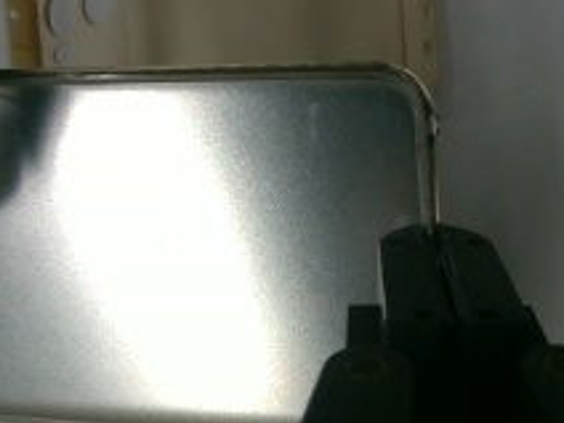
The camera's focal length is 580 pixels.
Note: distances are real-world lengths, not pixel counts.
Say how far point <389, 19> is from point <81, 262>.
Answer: 3.9 in.
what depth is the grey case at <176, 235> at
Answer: 4.5 in.
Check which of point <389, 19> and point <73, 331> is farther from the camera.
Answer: Point <389, 19>.
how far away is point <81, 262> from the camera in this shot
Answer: 4.9 in.
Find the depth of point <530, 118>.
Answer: 5.4 in.
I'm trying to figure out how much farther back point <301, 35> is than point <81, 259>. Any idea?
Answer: 2.0 in.
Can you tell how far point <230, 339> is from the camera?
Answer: 4.6 in.
